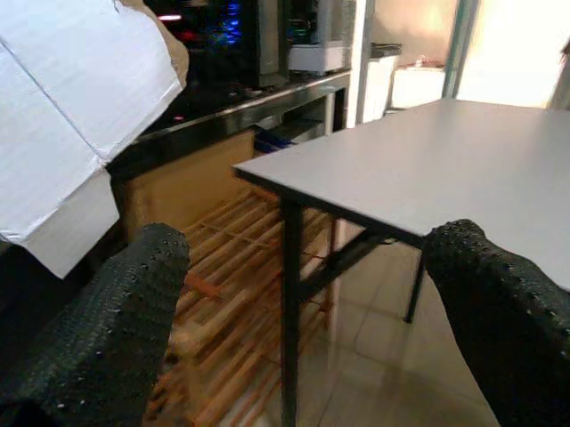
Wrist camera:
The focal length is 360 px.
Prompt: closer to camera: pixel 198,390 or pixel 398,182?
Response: Going with pixel 398,182.

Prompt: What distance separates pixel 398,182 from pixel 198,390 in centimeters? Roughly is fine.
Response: Roughly 46 centimetres.

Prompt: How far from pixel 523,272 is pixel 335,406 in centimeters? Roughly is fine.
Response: I'd say 94 centimetres.

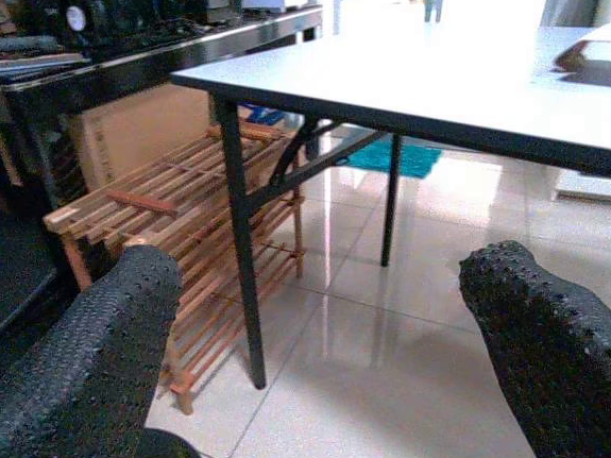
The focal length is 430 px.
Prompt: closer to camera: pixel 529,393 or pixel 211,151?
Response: Going with pixel 529,393.

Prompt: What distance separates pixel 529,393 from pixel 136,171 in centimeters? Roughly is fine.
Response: Roughly 94 centimetres.

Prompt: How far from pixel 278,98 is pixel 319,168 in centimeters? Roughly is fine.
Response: I'd say 34 centimetres.

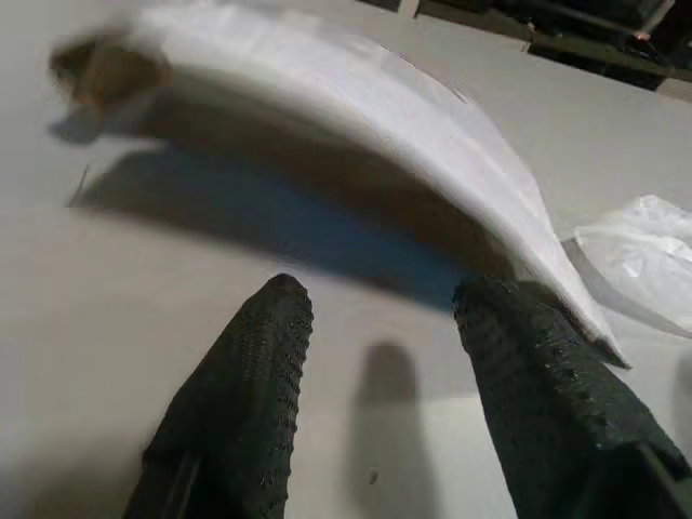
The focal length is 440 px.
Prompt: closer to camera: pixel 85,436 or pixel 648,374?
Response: Going with pixel 85,436.

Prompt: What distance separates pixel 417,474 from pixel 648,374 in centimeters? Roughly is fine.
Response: Roughly 10 centimetres.

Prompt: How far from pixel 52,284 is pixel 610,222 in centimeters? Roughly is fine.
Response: I'd say 23 centimetres.

